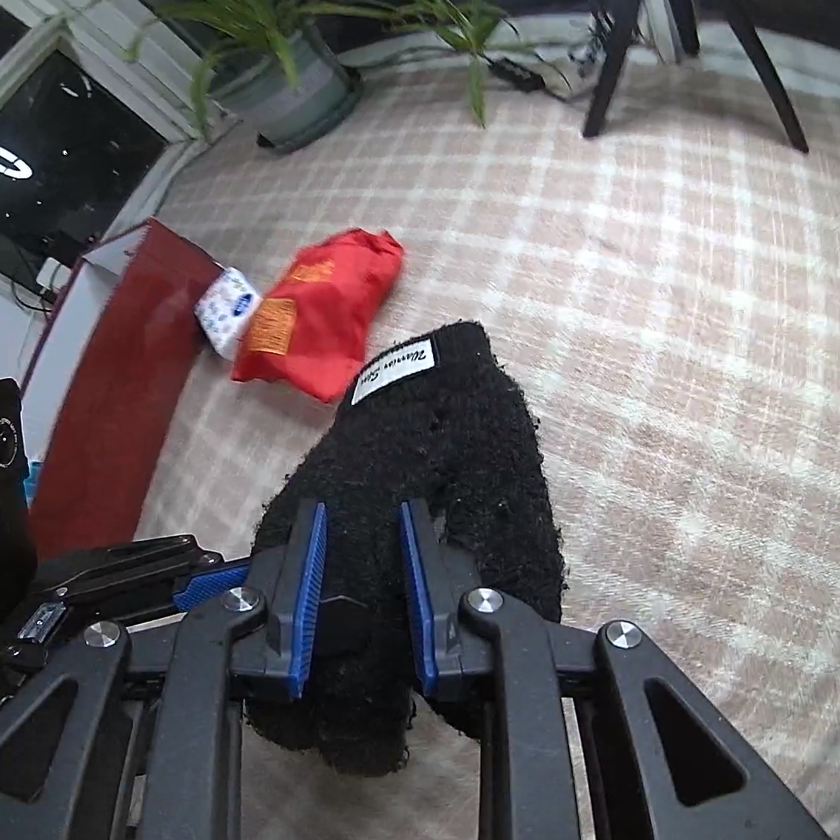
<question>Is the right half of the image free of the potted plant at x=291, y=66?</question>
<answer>yes</answer>
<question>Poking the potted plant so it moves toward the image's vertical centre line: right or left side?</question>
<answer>left</answer>
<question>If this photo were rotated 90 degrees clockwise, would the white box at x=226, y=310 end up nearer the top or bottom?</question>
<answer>top</answer>
